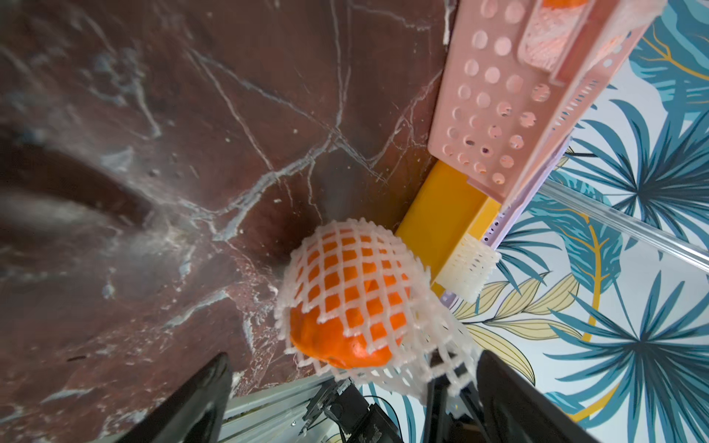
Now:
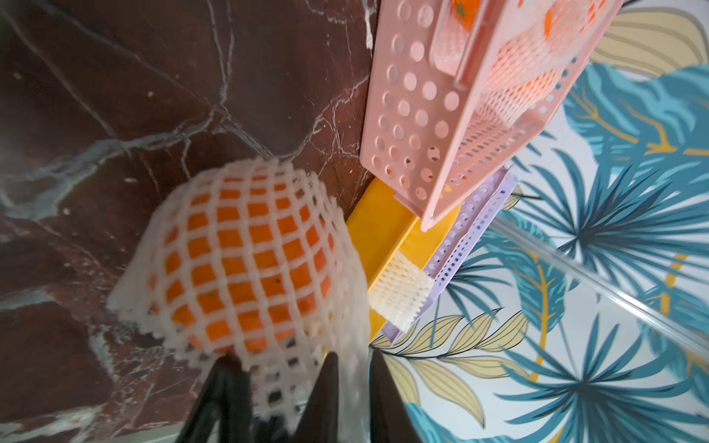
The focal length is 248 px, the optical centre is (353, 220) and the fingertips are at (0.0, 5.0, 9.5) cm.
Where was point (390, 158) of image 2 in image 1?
[464, 147]
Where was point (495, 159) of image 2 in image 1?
[559, 128]
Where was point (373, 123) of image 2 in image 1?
[446, 114]
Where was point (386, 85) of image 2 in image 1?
[463, 79]
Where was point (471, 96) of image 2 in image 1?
[566, 92]
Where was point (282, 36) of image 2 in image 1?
[382, 57]
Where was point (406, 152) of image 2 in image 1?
[483, 141]
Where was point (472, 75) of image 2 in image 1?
[571, 71]
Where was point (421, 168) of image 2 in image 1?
[500, 155]
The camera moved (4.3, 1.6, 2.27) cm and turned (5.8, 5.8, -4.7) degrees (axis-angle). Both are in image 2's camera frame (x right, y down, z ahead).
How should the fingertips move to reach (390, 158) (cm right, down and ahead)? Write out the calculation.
Same point in image 1: (464, 147)
Lens distortion: small
Without the rotation = (464, 147) rotated by (-5.8, -5.8, 4.7) degrees = (437, 184)
Parallax in x = 437 - 390 = 47 px
Pixels from centre = 437 - 353 = 84 px
Depth = (focal length × move right - pixels from centre × move ahead) / parallax = (248 × 4.3 - 84 × 2.27) / 47 = (1066.4 - 190.68) / 47 = 875.72 / 47 = 18.6 cm
Right of the camera ≈ 2.8 cm
Down from the camera ≈ -4.4 cm
From the fingertips = (right, down, depth) - fingertips = (2.8, -4.4, 18.6) - (0.0, 5.0, 9.5) = (2.8, -9.4, 9.1) cm
Between the fingers? no
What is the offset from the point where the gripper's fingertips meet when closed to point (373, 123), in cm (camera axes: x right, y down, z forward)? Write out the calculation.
Same point in image 1: (446, 114)
Lens distortion: small
Without the rotation = (446, 114) rotated by (-5.8, -5.8, 4.7) degrees = (422, 152)
Parallax in x = 422 - 373 = 49 px
Pixels from centre = 422 - 353 = 69 px
Depth = (focal length × move right - pixels from centre × move ahead) / parallax = (248 × 4.3 - 69 × 2.27) / 49 = (1066.4 - 156.63) / 49 = 909.77 / 49 = 18.6 cm
Right of the camera ≈ 1.5 cm
Down from the camera ≈ -6.9 cm
From the fingertips = (right, down, depth) - fingertips = (1.5, -6.9, 18.6) - (0.0, 5.0, 9.5) = (1.5, -11.9, 9.1) cm
Between the fingers? no
